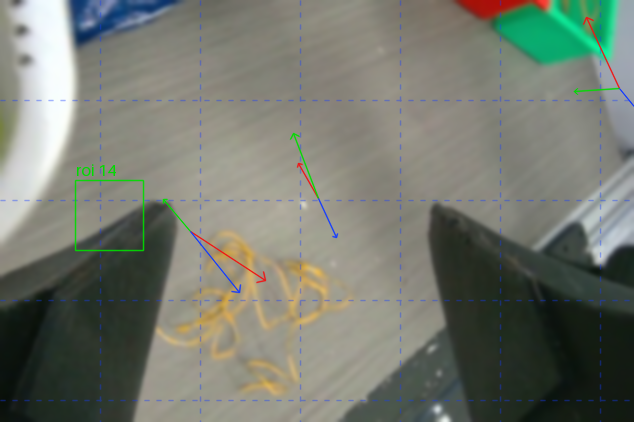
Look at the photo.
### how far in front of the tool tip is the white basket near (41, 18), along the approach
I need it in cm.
7.8cm.

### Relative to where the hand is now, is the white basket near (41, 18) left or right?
Left.

